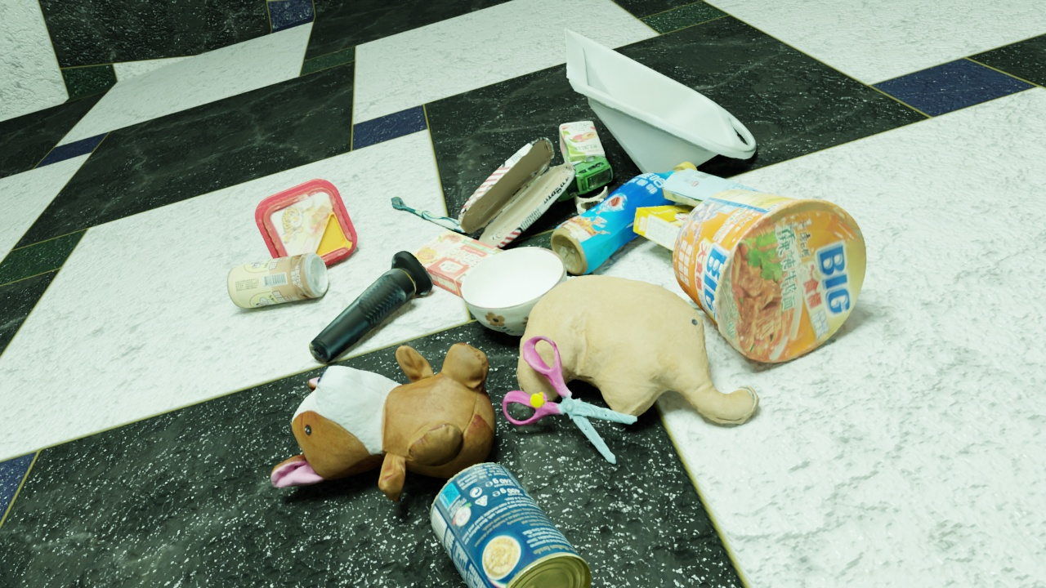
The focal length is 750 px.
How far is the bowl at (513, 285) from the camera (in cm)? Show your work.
Edge pixels: (546, 248), (486, 327)
True size ≈ 10.7 cm
Size in pixels = √((546 − 486)² + (327 − 248)²) = 99 px
Depth = focal length × true size / size in pixels = 750 × 10.7 / 99 = 81.1 cm
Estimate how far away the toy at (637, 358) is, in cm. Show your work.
Edge pixels: (519, 349), (758, 398)
True size ≈ 22.2 cm
Size in pixels = √((758 − 519)² + (398 − 349)²) = 244 px
Depth = focal length × true size / size in pixels = 750 × 22.2 / 244 = 68.2 cm
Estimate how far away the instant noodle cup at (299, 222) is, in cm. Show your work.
Edge pixels: (265, 243), (347, 210)
True size ≈ 12.3 cm
Size in pixels = √((347 − 265)² + (243 − 210)²) = 88 px
Depth = focal length × true size / size in pixels = 750 × 12.3 / 88 = 104.8 cm
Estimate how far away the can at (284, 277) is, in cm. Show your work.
Edge pixels: (227, 289), (328, 273)
True size ≈ 13.2 cm
Size in pixels = √((328 − 227)² + (289 − 273)²) = 102 px
Depth = focal length × true size / size in pixels = 750 × 13.2 / 102 = 97.1 cm
